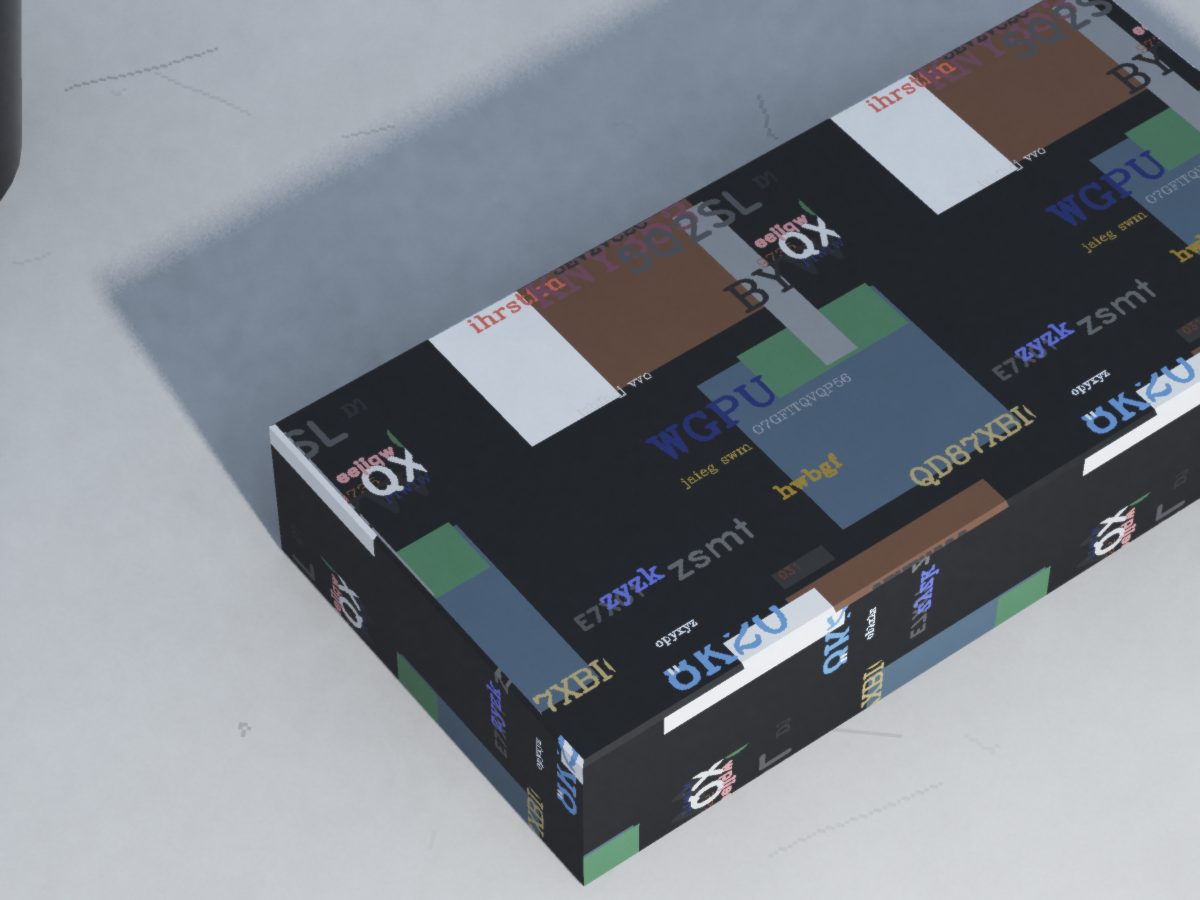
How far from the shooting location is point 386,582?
0.635 m

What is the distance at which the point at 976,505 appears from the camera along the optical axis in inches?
24.97

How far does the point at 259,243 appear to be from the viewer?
72.0cm

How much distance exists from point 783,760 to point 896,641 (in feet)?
0.090

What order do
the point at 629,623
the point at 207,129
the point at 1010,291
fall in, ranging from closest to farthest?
1. the point at 629,623
2. the point at 1010,291
3. the point at 207,129

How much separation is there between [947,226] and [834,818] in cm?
10.9

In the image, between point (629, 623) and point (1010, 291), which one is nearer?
point (629, 623)

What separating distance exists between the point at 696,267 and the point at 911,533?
68 mm

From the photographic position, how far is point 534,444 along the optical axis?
643 millimetres

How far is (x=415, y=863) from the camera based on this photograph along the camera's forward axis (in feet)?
2.068

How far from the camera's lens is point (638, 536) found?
2.067 ft

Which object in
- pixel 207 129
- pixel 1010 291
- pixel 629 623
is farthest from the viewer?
pixel 207 129

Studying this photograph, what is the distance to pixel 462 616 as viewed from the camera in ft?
2.033

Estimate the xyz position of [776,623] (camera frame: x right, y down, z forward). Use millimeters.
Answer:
(28, 28, 619)

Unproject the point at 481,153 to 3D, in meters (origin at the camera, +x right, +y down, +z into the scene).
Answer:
(-0.023, -0.057, 0.735)

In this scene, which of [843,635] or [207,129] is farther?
[207,129]

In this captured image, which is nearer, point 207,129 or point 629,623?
point 629,623

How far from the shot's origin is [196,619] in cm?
66.3

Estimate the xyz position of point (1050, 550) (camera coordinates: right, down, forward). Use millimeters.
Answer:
(77, 17, 655)

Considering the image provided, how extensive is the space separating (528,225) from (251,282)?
5.3 centimetres

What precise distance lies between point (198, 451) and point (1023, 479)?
15.0cm

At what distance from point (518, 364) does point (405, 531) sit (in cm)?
4.1

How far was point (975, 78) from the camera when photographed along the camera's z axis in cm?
69.9
